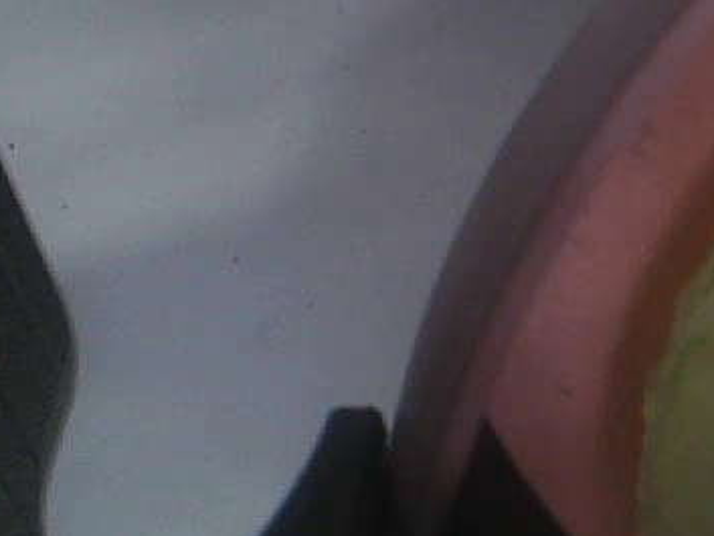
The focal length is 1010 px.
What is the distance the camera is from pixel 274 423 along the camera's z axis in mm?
244

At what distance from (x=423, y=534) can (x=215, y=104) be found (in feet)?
0.423

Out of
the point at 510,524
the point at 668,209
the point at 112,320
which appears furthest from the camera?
the point at 112,320

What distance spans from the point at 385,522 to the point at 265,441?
0.479 feet

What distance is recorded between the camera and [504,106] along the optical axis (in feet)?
0.738

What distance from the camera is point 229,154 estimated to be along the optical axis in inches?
8.36

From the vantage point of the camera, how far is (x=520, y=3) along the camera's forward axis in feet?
0.707

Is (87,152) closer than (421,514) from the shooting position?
No

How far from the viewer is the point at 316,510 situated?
92 millimetres

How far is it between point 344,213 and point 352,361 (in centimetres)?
3.9

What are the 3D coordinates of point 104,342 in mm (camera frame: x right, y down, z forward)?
(-55, 16, 224)

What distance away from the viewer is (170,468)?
9.51 inches

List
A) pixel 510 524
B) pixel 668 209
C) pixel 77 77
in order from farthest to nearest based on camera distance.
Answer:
1. pixel 77 77
2. pixel 668 209
3. pixel 510 524

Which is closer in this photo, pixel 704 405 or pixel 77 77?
pixel 704 405

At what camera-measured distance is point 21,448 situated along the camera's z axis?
1.069 meters

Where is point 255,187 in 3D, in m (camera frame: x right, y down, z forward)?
(-0.022, -0.017, 0.217)

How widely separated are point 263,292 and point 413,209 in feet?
0.127

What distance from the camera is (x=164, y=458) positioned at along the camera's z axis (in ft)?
0.787

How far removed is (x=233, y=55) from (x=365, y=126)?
0.107 feet

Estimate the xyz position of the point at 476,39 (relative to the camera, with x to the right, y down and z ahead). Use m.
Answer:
(0.026, -0.050, 0.216)

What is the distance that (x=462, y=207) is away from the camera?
23.3 cm

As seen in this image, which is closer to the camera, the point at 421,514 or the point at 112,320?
the point at 421,514

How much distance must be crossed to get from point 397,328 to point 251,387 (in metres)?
0.037
